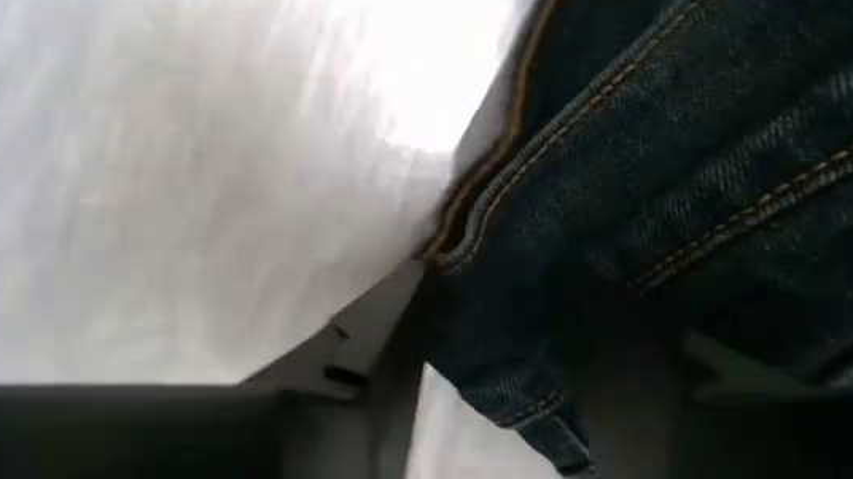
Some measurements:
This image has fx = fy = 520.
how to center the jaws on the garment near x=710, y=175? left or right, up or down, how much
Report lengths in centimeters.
Right by 4.0 cm, up by 2.6 cm.
